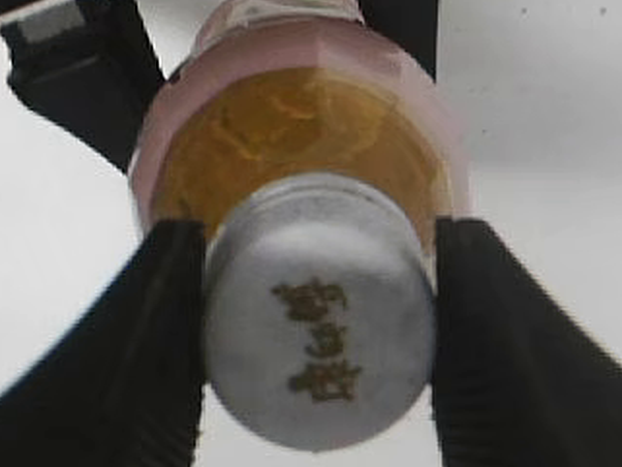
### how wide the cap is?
2.6 centimeters.

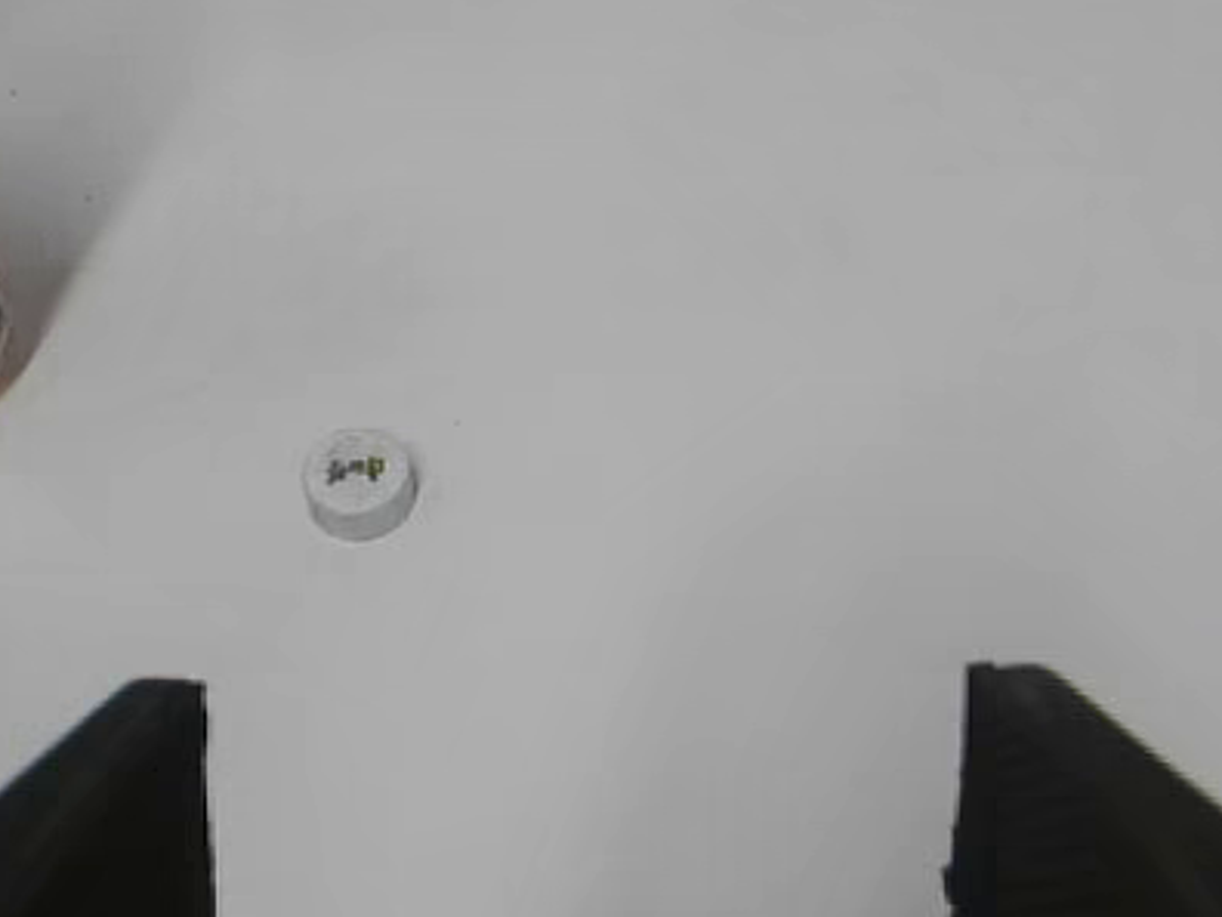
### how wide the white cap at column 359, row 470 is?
2.9 centimeters.

